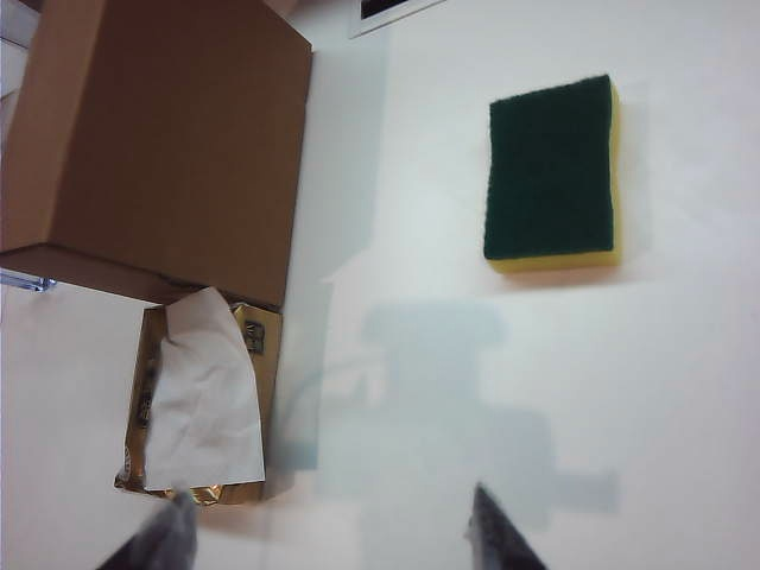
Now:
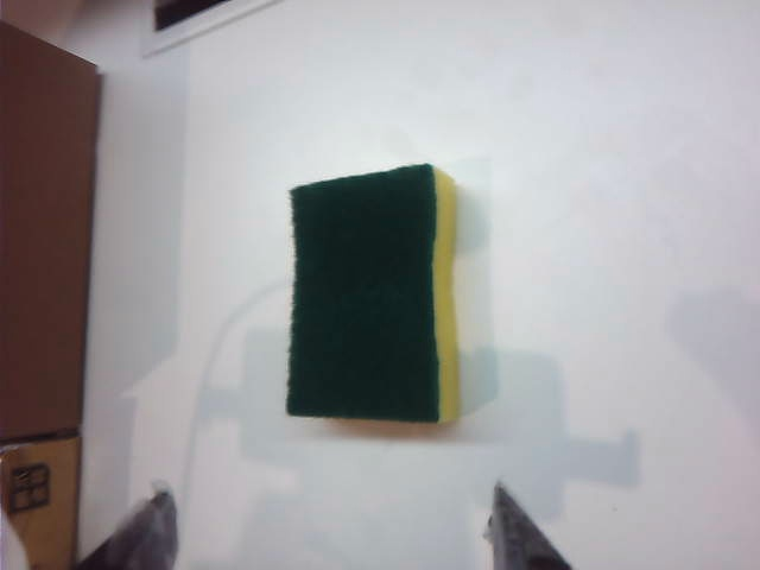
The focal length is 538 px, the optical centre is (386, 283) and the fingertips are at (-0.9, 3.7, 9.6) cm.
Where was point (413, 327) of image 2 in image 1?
[593, 187]
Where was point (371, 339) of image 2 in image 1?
[555, 200]
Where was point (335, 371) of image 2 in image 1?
[524, 225]
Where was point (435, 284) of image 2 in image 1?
[611, 158]
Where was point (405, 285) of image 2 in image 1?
[586, 160]
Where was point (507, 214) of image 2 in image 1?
[662, 120]
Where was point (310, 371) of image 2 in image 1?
[502, 229]
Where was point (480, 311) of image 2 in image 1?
[639, 190]
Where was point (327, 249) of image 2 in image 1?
[519, 143]
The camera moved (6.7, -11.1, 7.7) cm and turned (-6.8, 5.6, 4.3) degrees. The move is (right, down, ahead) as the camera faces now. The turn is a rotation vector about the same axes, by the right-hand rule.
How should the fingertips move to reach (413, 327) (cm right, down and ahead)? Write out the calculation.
Same point in image 1: (593, 187)
Lens distortion: small
Corrected for the turn = (593, 187) rotated by (6.8, -5.6, -4.3) degrees = (530, 110)
Disparity in y = 110 − 327 = -217 px
Pixels from centre = 110 − 283 = -173 px
Depth = (focal length × move down − pixels from centre × move ahead) ÷ disparity = (538 × (-11.1) − (-173) × 7.7) ÷ (-217) = (-5971.8 − (-1332.1)) ÷ (-217) = -4639.7 ÷ (-217) = 21.4 cm
Right of the camera = (x − centre x) × depth ÷ focal length = (413 − 386) × 21.4 ÷ 538 = 1.1 cm
Down from the camera = (y − centre y) × depth ÷ focal length = (327 − 283) × 21.4 ÷ 538 = 1.8 cm
From the fingertips = (right, down, depth) − fingertips = (1.1, 1.8, 21.4) − (-0.9, 3.7, 9.6) = (2.0, -1.9, 11.8) cm
Between the fingers? no
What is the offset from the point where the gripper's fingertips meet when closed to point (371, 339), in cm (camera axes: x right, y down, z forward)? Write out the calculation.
Same point in image 1: (555, 200)
Lens distortion: small
Corrected for the turn = (555, 200) rotated by (6.8, -5.6, -4.3) degrees = (493, 125)
Disparity in y = 125 − 339 = -214 px
Pixels from centre = 125 − 283 = -158 px
Depth = (focal length × move down − pixels from centre × move ahead) ÷ disparity = (538 × (-11.1) − (-158) × 7.7) ÷ (-214) = (-5971.8 − (-1216.6)) ÷ (-214) = -4755.2 ÷ (-214) = 22.2 cm
Right of the camera = (x − centre x) × depth ÷ focal length = (371 − 386) × 22.2 ÷ 538 = -0.6 cm
Down from the camera = (y − centre y) × depth ÷ focal length = (339 − 283) × 22.2 ÷ 538 = 2.3 cm
From the fingertips = (right, down, depth) − fingertips = (-0.6, 2.3, 22.2) − (-0.9, 3.7, 9.6) = (0.3, -1.4, 12.6) cm
Between the fingers? no
